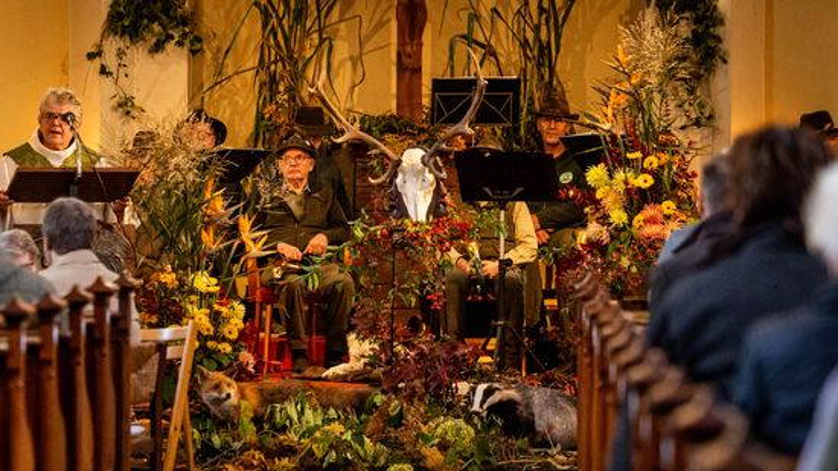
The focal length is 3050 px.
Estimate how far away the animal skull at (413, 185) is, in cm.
1606.6
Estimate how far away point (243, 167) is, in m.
15.929
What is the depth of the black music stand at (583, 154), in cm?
1681.4
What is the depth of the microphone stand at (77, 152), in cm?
1289.1
